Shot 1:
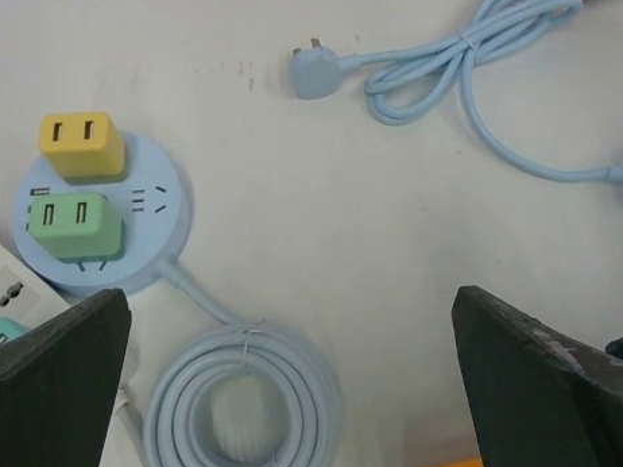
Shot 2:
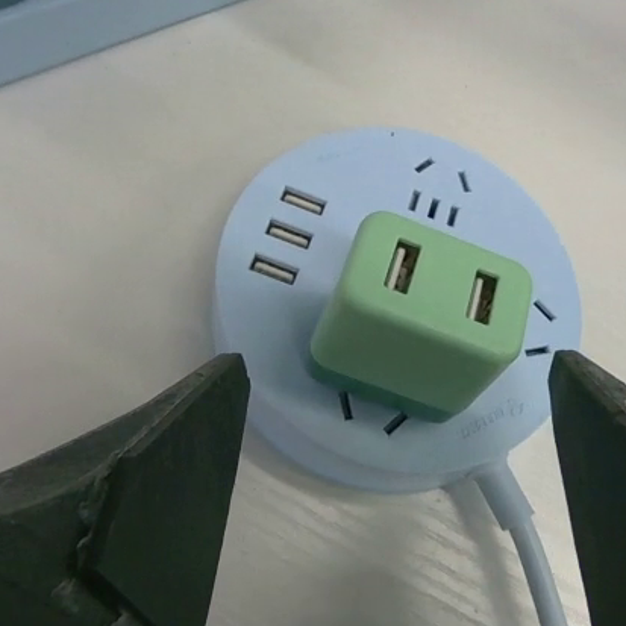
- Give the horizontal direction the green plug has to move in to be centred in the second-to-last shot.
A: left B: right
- B
